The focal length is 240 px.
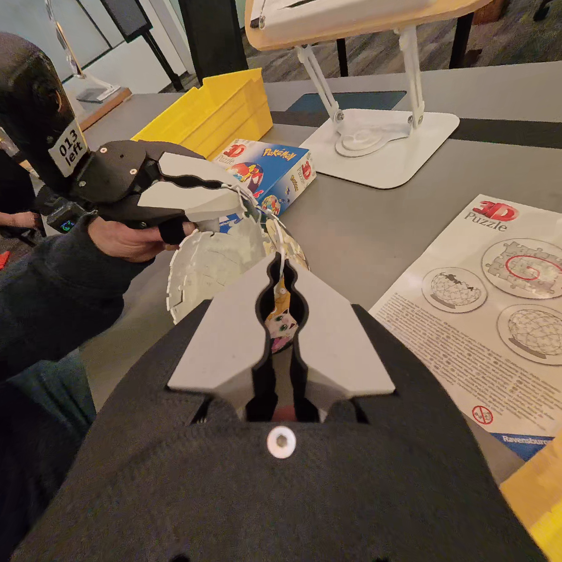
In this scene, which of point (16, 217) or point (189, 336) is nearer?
point (189, 336)

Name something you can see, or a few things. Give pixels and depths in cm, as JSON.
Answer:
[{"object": "instruction sheet", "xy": [471, 304], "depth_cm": 21.1}, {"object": "blue puzzle box", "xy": [273, 173], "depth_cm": 34.6}]

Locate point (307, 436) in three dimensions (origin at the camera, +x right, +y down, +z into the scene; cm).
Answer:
(0.6, 3.3, 5.1)

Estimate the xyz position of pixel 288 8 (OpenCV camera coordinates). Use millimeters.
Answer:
(9, -308, 266)

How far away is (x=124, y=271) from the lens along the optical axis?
0.287 m

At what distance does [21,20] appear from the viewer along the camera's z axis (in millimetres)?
3060

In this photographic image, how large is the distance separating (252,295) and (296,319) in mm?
25

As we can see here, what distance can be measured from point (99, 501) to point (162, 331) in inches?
12.43

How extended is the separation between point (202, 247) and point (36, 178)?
1.590 metres

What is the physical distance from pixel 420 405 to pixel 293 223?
1.028 ft

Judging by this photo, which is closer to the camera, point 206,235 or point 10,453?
point 206,235

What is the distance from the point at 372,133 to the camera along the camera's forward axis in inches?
14.86

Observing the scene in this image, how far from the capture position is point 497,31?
1647 millimetres

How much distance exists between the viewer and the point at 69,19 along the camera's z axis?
330.9 centimetres

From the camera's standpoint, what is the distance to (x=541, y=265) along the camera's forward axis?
20.8cm

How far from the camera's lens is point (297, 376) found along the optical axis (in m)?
0.074

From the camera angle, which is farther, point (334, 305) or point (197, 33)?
point (197, 33)

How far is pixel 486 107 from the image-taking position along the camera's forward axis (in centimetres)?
33.4
